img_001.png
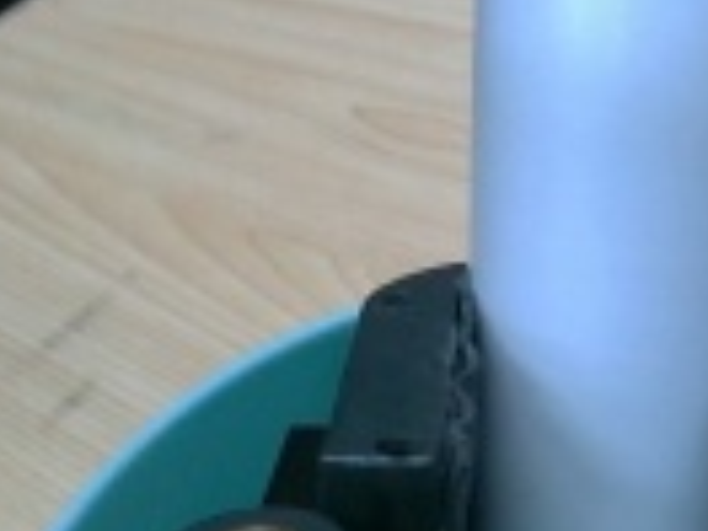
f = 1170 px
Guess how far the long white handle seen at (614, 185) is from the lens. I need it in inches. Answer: 3.4 inches
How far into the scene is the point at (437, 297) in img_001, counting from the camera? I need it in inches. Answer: 3.8 inches
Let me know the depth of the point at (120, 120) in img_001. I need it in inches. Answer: 14.2 inches
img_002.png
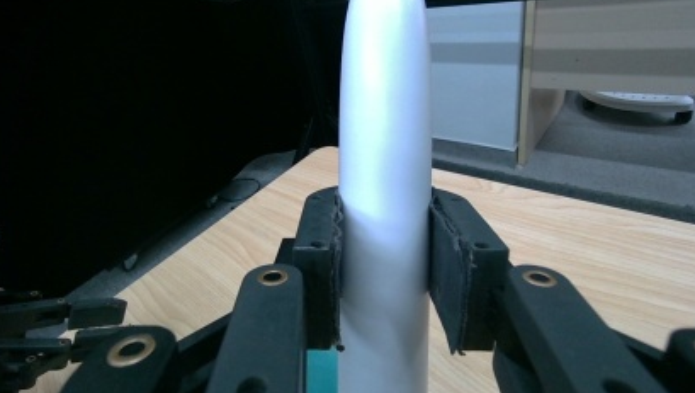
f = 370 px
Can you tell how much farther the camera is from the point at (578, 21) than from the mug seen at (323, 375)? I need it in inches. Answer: 32.9 inches
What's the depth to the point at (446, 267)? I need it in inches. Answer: 3.3 inches
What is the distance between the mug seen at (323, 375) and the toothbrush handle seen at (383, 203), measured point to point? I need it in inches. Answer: 7.0 inches
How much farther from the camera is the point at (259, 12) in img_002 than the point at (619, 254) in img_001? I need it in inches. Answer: 51.4 inches
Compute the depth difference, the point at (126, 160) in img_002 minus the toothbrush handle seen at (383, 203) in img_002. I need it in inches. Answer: 42.9 inches
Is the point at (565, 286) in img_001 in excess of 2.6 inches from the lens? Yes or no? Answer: yes
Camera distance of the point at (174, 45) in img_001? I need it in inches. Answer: 15.3 inches
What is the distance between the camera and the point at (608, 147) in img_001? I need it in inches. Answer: 3.4 inches
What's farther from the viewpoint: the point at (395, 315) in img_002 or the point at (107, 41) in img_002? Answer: the point at (107, 41) in img_002
